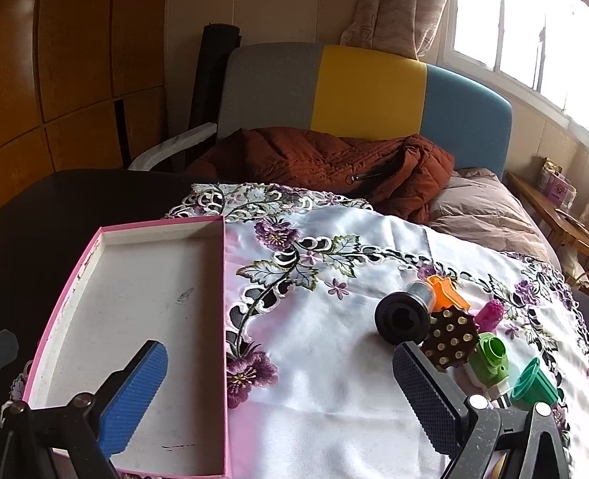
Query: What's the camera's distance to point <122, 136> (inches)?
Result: 40.5
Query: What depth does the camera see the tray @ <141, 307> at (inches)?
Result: 9.6
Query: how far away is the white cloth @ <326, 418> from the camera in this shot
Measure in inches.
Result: 7.1
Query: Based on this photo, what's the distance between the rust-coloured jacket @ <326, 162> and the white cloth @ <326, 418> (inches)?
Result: 25.2
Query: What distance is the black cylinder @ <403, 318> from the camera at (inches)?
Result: 9.4
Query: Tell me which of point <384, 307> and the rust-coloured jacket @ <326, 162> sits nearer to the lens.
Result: point <384, 307>
